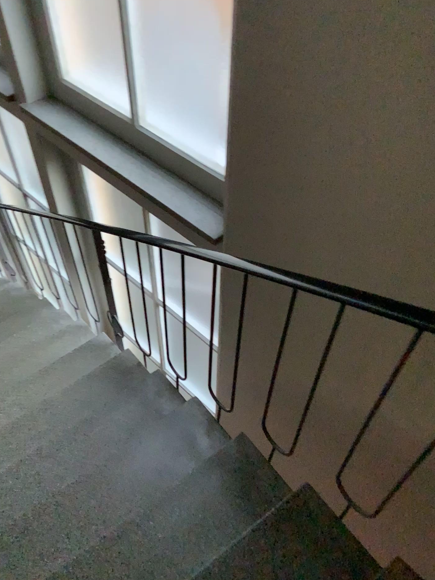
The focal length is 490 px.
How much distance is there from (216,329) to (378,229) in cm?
134

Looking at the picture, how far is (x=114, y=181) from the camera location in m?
2.51

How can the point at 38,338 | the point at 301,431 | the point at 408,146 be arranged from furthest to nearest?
the point at 38,338 → the point at 301,431 → the point at 408,146

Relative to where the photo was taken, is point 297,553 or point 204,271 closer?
point 297,553

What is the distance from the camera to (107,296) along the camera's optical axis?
9.49 feet

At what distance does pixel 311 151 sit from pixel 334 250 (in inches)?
12.8

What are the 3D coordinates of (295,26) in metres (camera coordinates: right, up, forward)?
(0.19, 0.66, 1.21)

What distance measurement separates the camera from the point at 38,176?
10.4 ft

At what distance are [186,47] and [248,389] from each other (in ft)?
5.10

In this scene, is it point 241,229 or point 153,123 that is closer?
point 241,229

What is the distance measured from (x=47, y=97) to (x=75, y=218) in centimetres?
68

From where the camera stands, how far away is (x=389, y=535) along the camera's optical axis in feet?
7.29

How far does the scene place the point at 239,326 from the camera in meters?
1.85

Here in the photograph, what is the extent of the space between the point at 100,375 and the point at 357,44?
2.10 metres

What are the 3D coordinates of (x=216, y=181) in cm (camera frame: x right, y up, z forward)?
(-1, 48, 214)

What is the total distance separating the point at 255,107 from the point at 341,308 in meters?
0.70

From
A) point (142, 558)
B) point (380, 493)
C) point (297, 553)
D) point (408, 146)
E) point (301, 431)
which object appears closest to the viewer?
point (408, 146)

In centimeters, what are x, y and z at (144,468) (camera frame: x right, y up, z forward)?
(-28, -69, 189)

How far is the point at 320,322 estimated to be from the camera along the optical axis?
1.81m

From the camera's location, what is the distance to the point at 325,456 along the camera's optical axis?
7.30ft

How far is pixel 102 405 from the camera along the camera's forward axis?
2.37 meters

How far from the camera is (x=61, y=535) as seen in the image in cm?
173

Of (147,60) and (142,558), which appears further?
(147,60)
